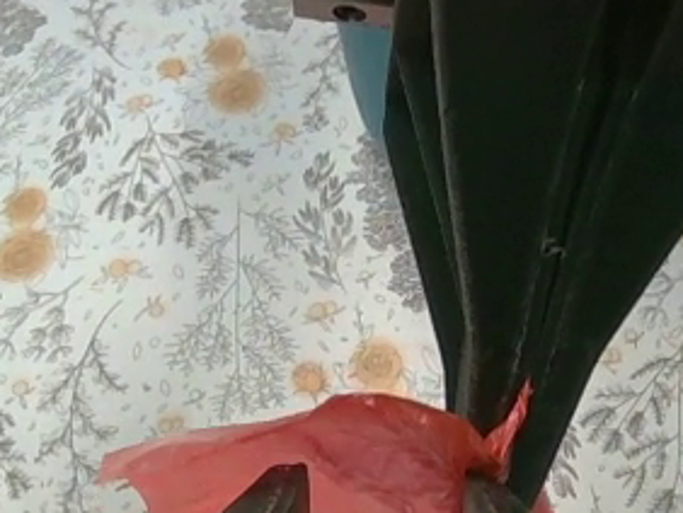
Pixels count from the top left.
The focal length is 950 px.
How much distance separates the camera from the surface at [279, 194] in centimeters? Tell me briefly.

Around 61.6 centimeters.

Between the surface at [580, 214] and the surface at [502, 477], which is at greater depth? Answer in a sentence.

I think the surface at [502, 477].

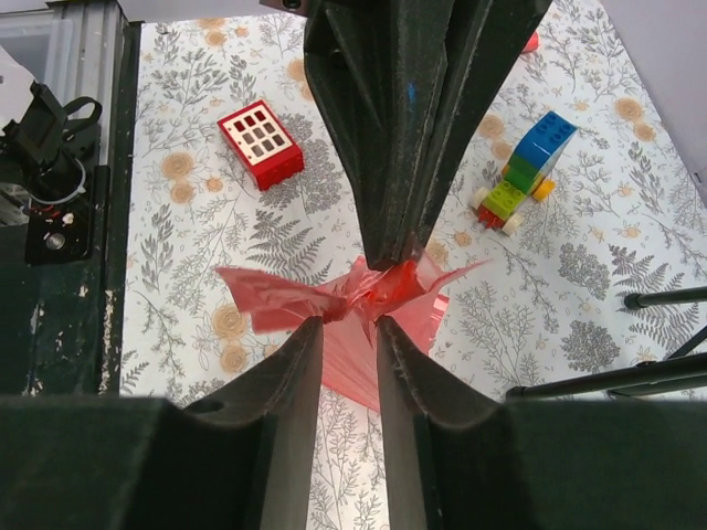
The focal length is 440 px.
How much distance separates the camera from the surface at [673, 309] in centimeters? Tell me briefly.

Around 48.4 centimeters.

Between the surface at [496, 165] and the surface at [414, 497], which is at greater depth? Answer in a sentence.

I think the surface at [496, 165].

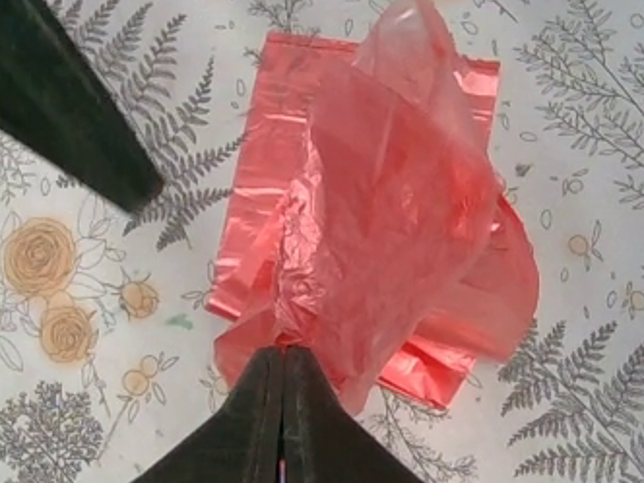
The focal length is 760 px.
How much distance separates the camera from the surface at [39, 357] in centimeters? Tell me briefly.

Around 35.8 centimeters.

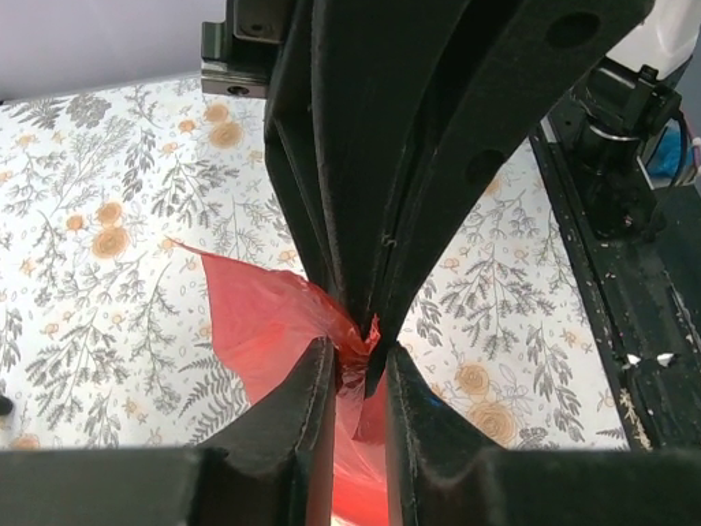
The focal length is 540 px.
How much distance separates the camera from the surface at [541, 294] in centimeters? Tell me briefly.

Around 49.9 centimeters.

